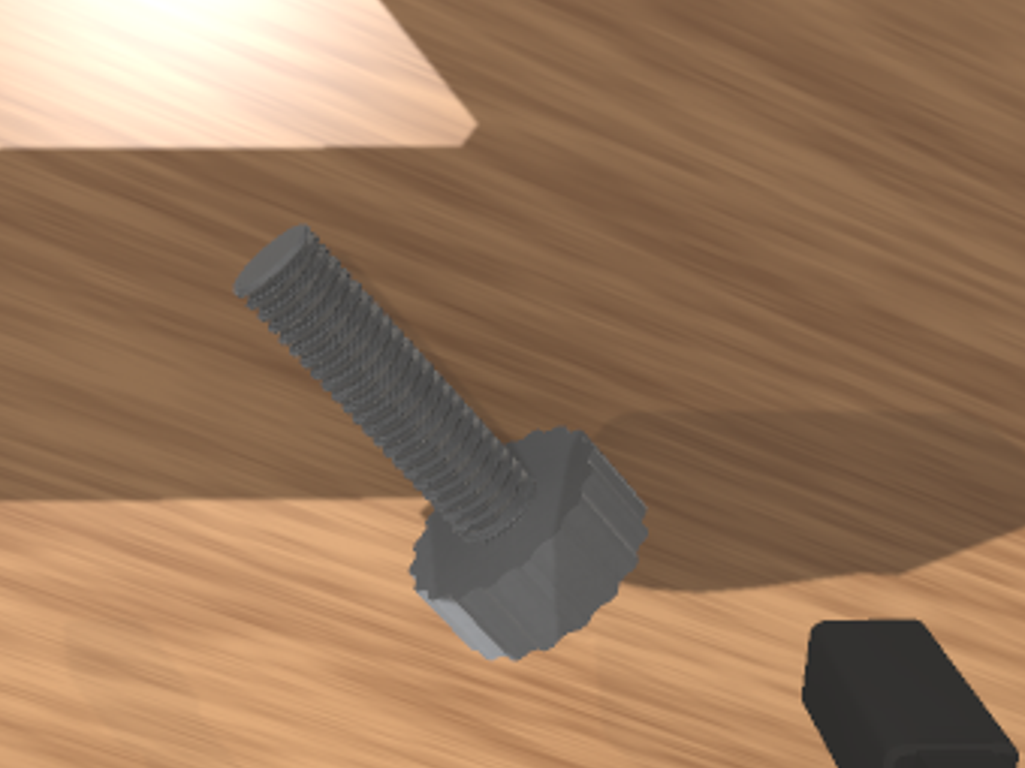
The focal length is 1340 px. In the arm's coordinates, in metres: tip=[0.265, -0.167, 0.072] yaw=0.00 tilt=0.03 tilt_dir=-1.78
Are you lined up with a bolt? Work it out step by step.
Bolt: pixel (501, 513)
Spot straight below the gripper: (343, 433)
Error right in the picture: about 0.016 m
Error up in the picture: about -0.001 m
Picture right, in the arm's axes = (cos(yaw), sin(yaw)) = (cos(0.00), sin(0.00)) = (1.000, 0.000)
Picture up, in the arm's axes = (-sin(yaw), cos(yaw)) = (0.000, 1.000)
Move = error right * picture right + error up * picture up = 0.016 * (1.000, 0.000) + (-0.001) * (0.000, 1.000) = (0.016, -0.001) m
Target = tip + move = (0.265, -0.167) + (0.016, -0.001) = (0.281, -0.168) m
Length of the move = sqrt(0.016^2 + (-0.001)^2) = 0.016 m
Lined up (within 0.02 m)? 0.016 < 0.02, so yes
